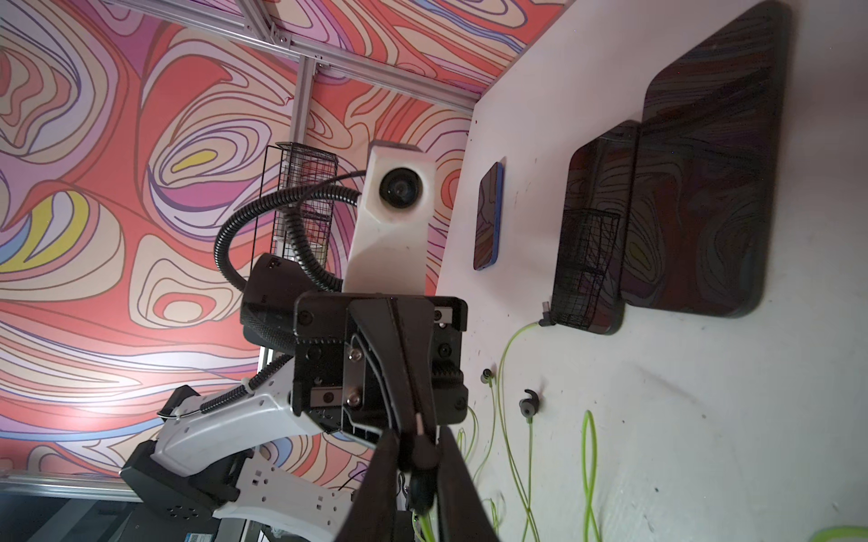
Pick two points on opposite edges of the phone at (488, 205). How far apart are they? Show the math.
Real span ≈ 15.5 cm
Opposite edges: (484, 267), (492, 166)
Span in pixels = √((492 - 484)² + (267 - 166)²) = 101 px
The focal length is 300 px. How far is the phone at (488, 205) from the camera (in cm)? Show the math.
Depth = focal length · real span / span in pixels = 300 · 15.5 / 101 = 46.0 cm
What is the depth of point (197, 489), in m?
0.329
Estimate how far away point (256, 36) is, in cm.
61.6
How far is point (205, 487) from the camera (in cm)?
33.6
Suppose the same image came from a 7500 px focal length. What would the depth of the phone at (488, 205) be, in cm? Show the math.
Depth = focal length · real span / span in pixels = 7500 · 15.5 / 101 = 1151.0 cm
